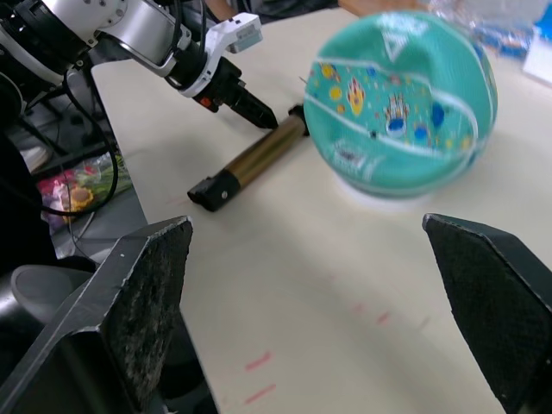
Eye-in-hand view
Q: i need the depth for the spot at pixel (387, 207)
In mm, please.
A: Looks like 358 mm.
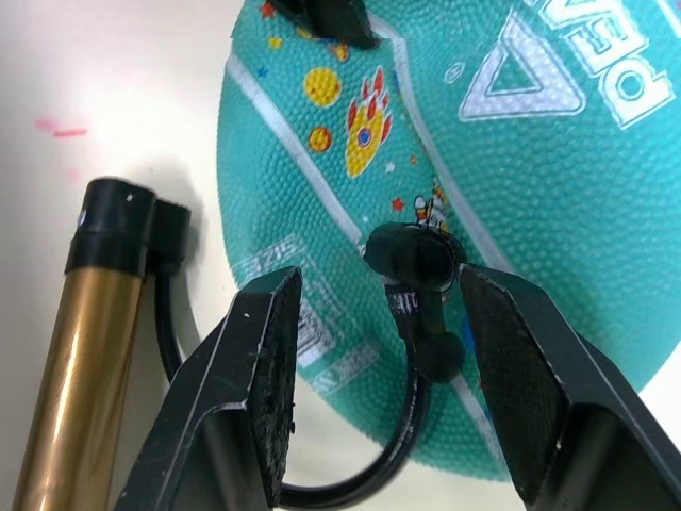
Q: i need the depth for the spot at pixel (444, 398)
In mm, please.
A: Looks like 116 mm.
